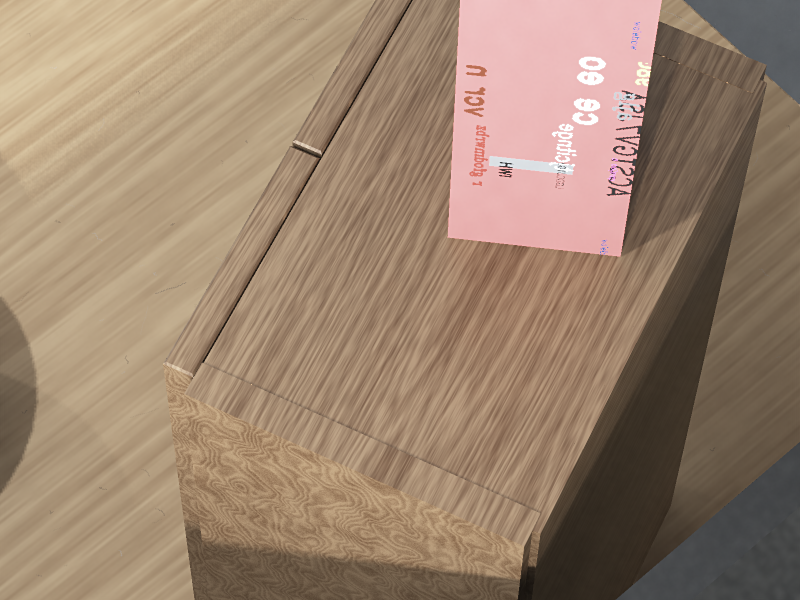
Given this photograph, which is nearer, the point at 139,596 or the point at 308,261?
the point at 308,261

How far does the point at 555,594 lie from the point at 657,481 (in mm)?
242

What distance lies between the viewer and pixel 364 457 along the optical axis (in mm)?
1199

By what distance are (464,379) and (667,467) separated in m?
0.379

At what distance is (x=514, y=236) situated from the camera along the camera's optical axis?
1.238 metres

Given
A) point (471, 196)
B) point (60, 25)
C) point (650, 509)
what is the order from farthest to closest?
1. point (60, 25)
2. point (650, 509)
3. point (471, 196)

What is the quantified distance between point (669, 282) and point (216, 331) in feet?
0.626

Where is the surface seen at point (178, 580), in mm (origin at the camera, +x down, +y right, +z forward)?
(156, -124, 1661)

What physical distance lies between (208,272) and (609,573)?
0.359 m

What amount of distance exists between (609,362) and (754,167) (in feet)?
1.941

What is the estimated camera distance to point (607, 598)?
1557 millimetres

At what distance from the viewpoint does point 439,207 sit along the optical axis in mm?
1254

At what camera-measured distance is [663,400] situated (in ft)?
4.649

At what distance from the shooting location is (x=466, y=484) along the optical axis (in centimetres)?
119.4

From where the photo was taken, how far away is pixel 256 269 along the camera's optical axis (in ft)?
4.073

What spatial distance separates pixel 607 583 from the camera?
152.5cm

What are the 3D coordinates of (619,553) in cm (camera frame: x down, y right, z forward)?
(12.9, 11.2, 151.9)

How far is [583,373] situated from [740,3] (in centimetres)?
148.6

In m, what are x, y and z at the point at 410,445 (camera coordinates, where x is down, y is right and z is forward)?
(0.059, 0.004, 1.202)

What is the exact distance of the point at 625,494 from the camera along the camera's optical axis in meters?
1.429

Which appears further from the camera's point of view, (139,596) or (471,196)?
(139,596)

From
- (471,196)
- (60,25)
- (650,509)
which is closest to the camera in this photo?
(471,196)
